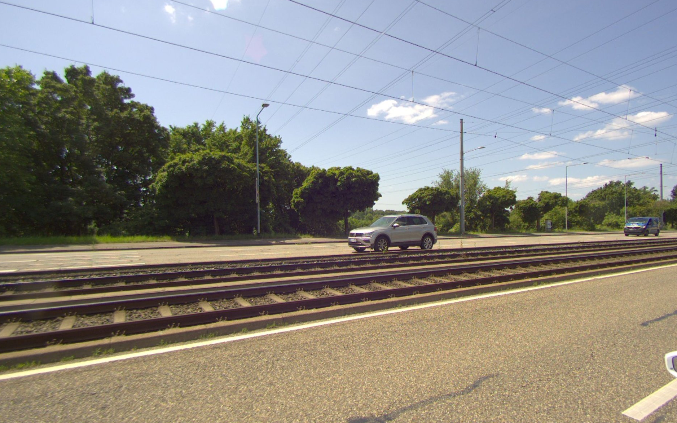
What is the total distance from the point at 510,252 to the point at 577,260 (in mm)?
2283

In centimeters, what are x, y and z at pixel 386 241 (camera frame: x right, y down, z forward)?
(212, 127, 1555)

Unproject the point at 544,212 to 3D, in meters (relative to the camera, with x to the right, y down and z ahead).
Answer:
(30.36, 0.13, 52.26)

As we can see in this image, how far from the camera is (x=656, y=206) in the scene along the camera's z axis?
64.4m

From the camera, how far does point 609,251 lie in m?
15.7

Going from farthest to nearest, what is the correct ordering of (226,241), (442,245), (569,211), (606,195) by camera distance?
1. (606,195)
2. (569,211)
3. (226,241)
4. (442,245)

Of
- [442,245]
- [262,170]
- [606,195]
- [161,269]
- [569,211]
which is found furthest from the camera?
[606,195]

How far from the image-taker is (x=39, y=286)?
7.78m

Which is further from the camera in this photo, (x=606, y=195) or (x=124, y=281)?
(x=606, y=195)

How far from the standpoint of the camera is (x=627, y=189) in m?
65.4

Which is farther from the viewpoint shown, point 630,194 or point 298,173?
point 630,194

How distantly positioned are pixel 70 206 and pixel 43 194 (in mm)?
3648

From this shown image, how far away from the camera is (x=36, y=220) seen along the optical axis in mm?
24258

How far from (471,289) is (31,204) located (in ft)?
86.5

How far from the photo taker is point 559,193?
4398cm

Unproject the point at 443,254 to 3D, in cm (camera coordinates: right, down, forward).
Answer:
(430, 167, 1447)

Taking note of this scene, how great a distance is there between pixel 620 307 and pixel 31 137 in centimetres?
3279

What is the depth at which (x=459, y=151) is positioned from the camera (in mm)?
36875

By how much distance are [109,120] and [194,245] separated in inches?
446

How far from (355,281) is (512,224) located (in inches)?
1821

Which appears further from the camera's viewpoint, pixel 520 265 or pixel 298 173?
pixel 298 173

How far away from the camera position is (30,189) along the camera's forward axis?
2191cm

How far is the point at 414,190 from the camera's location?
33.7m
